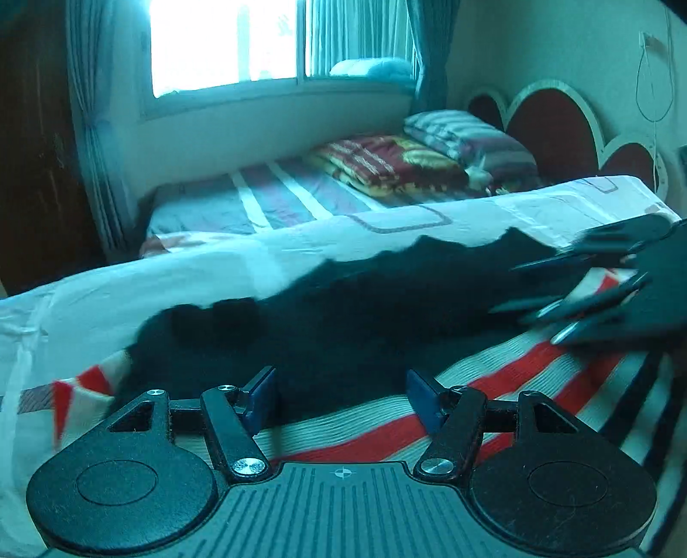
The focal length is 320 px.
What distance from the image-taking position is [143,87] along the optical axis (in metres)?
1.059

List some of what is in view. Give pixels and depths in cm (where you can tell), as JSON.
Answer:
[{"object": "red patterned blanket", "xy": [386, 168], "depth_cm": 114.8}, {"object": "white bed sheet", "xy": [214, 266], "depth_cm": 26.5}, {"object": "window", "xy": [227, 43]}, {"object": "pillow", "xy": [468, 133], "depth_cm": 131.6}]

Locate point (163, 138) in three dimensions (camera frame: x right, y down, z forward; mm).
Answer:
(-899, -790, 1246)

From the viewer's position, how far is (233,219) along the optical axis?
3.316 feet

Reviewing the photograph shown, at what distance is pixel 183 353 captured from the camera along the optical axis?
180 mm

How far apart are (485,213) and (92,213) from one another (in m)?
1.706

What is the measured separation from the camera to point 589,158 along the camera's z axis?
1156 mm

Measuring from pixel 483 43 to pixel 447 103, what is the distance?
0.543 m

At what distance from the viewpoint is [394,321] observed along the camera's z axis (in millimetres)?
210

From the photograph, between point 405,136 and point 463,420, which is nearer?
point 463,420

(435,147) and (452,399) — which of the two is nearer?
(452,399)

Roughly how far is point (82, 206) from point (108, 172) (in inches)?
12.03

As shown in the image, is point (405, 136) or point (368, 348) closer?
point (368, 348)

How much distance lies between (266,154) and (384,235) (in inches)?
59.21

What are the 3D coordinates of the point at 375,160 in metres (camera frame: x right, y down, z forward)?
(0.119, -0.558, 1.199)

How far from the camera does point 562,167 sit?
52.12 inches

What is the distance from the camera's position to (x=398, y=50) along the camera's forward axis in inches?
87.53

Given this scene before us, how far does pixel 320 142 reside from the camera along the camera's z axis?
1.654 meters
